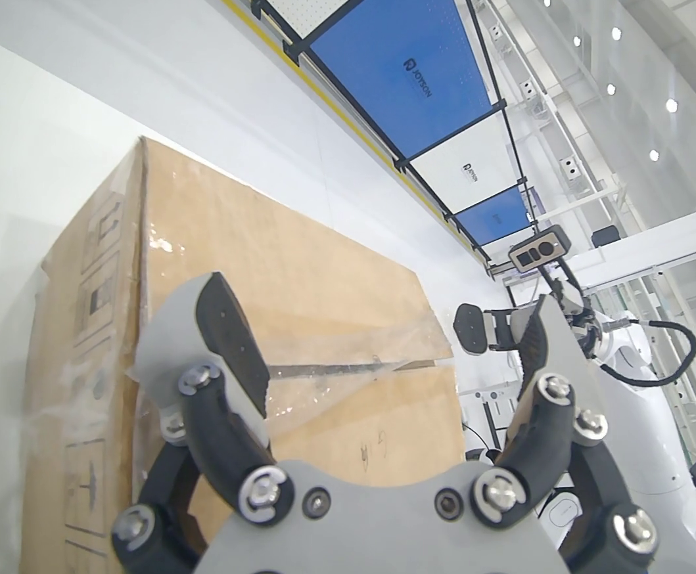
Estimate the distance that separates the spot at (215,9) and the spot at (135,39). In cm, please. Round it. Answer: 65
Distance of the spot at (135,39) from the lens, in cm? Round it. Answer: 112
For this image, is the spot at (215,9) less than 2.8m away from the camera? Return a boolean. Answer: True
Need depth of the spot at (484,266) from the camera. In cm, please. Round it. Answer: 518
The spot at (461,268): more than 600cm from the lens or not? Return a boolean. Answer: False
